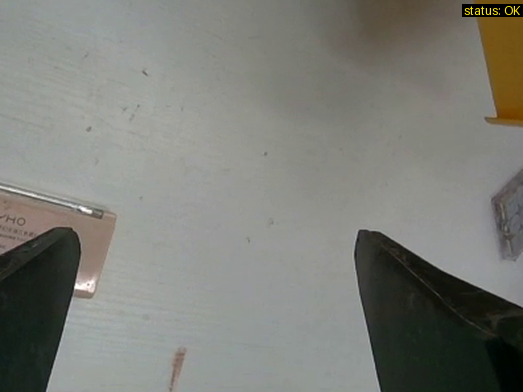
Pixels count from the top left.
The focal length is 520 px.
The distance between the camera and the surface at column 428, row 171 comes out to 436 mm.
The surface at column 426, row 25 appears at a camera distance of 411 mm.
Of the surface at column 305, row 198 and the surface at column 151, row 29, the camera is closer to the surface at column 151, row 29.
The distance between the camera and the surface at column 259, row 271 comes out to 339 mm.
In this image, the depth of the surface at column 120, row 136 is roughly 270 mm.
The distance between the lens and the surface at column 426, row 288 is 99 mm.
